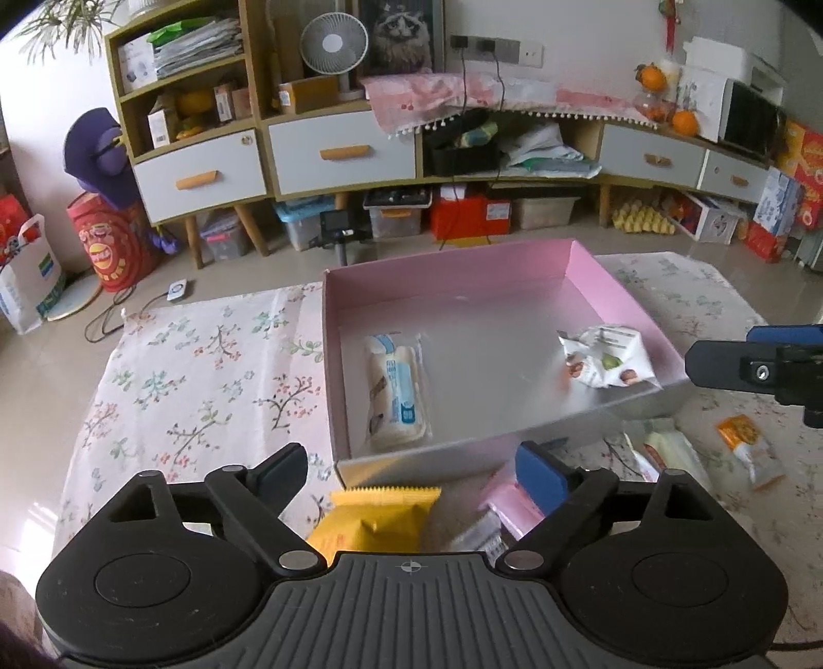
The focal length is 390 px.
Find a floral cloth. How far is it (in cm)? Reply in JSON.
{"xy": [206, 370], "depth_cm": 30.9}
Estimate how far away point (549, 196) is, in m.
1.036
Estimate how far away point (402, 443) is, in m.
0.228
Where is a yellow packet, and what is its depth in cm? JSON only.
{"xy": [377, 517], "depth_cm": 17.6}
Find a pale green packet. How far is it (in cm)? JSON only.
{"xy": [669, 447], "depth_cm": 21.8}
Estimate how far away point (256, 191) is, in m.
0.875
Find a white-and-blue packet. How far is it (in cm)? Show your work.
Position in the image: (395, 390)
Endpoints: (369, 392), (420, 390)
Apparent span = sqrt((420 - 369)^2 + (392 - 390)^2) = 51 px
Physical span ≈ 3.4 cm
Depth = focal length * physical span / apparent span = 390 * 3.4 / 51 = 26.0 cm
